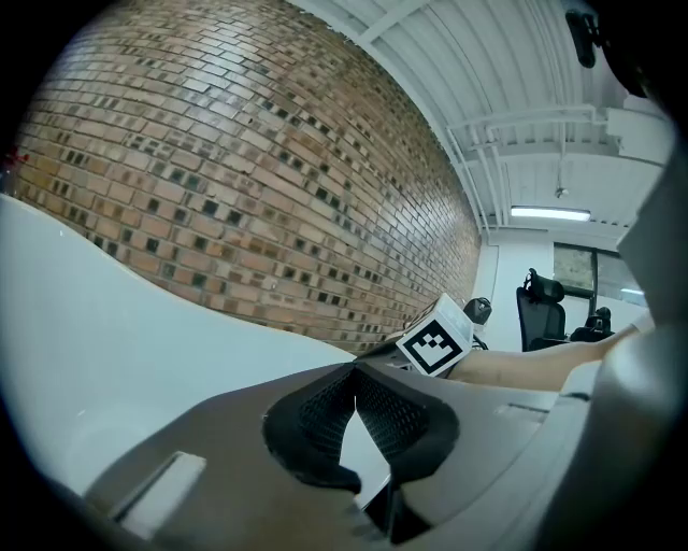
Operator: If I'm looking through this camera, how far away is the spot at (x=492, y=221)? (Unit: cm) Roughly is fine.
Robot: 239 centimetres
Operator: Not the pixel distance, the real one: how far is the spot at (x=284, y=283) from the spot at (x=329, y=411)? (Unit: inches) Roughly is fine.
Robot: 23 inches
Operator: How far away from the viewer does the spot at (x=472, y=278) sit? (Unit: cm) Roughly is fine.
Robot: 242 centimetres
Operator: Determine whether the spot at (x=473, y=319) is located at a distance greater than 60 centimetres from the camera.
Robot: Yes
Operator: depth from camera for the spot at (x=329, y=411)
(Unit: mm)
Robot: 74 millimetres
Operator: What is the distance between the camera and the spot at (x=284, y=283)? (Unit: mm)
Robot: 606 millimetres
